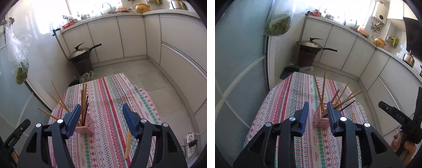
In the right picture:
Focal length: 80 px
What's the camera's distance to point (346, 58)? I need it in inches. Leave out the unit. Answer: 47.0
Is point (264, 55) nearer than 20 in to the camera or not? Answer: yes
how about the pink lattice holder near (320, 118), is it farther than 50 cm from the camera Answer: no
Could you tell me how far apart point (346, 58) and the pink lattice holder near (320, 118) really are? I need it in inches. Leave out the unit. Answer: 46.1
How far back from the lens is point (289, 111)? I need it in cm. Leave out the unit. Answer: 33.7
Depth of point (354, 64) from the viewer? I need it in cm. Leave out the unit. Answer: 124.1
